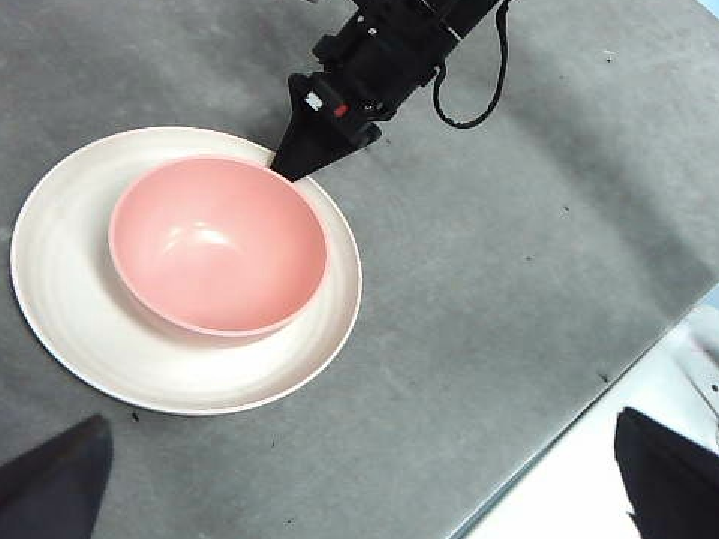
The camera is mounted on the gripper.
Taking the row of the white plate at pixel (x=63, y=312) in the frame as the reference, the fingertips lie below it.
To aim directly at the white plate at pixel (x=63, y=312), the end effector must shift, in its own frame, down.
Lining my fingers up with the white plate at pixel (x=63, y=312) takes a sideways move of 7 inches left.
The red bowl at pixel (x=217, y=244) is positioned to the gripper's left.
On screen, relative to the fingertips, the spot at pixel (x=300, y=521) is lower.
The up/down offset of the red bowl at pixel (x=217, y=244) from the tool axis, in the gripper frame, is 3 inches down.
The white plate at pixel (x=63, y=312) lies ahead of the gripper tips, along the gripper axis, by 9 inches.
